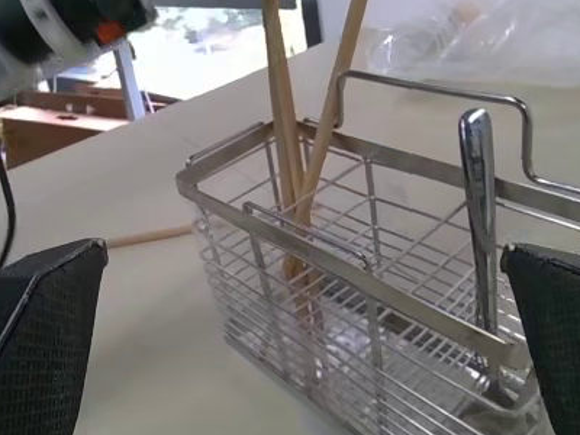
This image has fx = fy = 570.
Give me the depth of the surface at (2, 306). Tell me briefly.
Depth: 6.6cm.
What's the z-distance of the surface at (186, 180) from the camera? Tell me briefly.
It's about 30.0cm away.
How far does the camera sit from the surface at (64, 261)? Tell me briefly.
Looks like 8.0cm.
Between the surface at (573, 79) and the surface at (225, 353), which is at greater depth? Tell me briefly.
The surface at (573, 79) is farther.
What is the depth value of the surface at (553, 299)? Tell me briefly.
It's about 9.2cm away.
